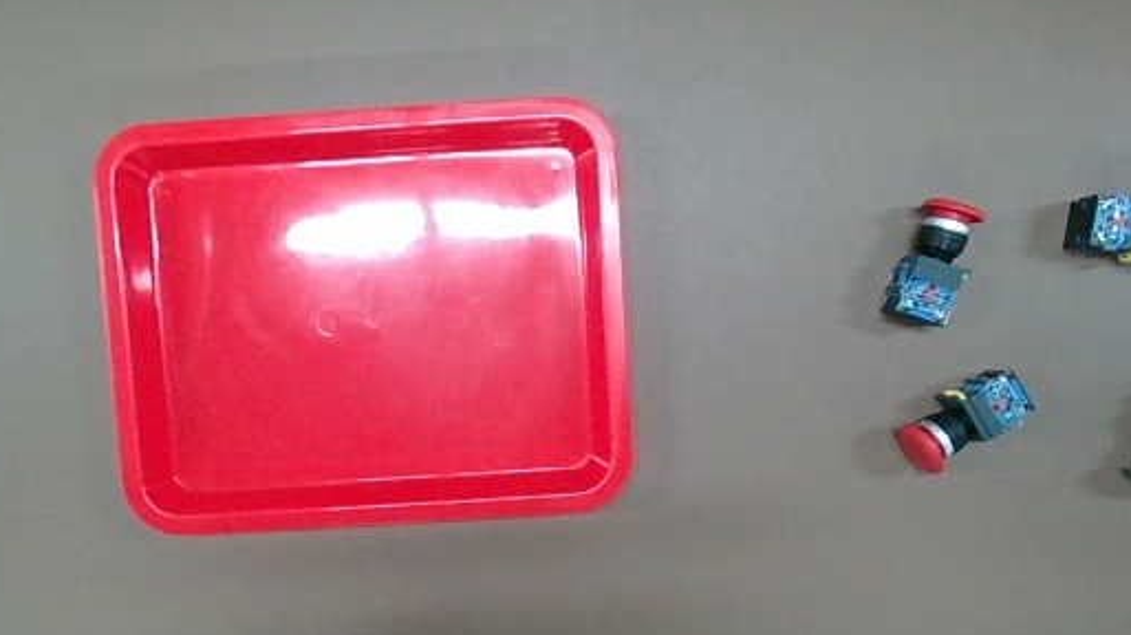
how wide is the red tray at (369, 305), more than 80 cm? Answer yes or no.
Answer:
no
